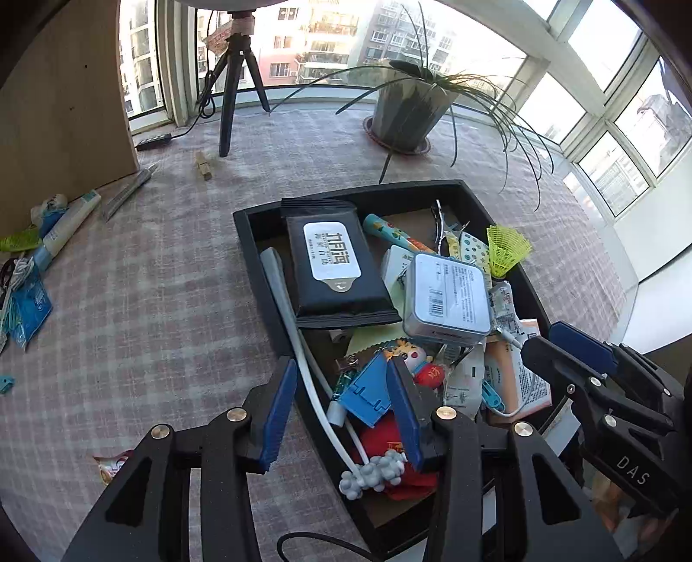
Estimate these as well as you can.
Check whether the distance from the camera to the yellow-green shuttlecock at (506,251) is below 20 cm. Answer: no
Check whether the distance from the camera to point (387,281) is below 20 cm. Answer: no
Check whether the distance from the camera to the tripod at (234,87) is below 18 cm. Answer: no
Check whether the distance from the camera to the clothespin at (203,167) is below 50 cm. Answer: yes
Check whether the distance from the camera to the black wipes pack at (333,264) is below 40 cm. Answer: yes
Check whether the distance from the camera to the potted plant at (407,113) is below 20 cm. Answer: no
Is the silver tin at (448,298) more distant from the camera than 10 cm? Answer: yes
